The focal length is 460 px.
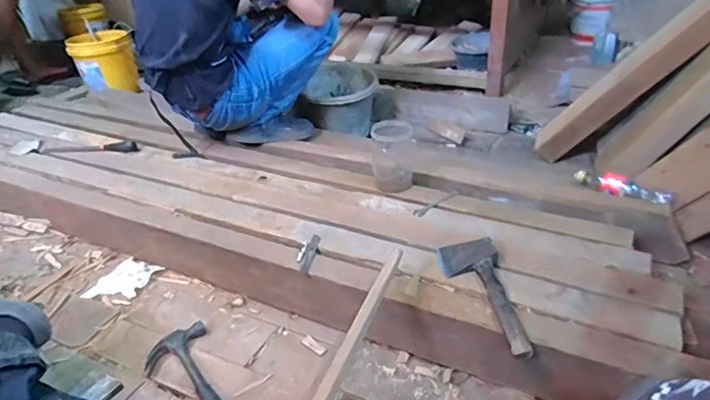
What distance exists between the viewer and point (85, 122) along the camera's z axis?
5.837 ft

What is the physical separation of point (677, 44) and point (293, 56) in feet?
3.385

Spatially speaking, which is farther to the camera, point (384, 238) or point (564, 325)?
point (384, 238)

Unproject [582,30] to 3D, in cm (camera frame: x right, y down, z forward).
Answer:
(121.3, -90.5, 238.9)

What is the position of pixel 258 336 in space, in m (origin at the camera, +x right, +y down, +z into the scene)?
(-0.199, 0.283, 0.968)

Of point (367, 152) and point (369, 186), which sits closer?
point (369, 186)

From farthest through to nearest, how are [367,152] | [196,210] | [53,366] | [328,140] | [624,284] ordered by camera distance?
[328,140]
[367,152]
[196,210]
[53,366]
[624,284]

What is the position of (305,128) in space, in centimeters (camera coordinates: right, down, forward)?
(-16.3, -24.0, 156.4)

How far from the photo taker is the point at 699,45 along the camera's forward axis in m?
1.130

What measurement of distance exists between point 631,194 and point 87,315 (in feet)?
4.238

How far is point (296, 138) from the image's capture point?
154.5 centimetres

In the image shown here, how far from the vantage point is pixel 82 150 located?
1.524m

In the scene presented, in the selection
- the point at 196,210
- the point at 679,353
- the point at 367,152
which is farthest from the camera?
the point at 367,152

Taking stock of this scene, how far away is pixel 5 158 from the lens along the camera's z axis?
1.561 m

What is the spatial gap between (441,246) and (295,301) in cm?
33.1

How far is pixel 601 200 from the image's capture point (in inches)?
41.75

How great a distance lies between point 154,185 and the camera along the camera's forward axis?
1283 mm

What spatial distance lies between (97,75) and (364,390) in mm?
2271

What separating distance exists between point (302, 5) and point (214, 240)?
65.9 centimetres

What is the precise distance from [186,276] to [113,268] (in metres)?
0.219

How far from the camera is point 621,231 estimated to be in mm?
943

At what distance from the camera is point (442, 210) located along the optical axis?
1068 mm
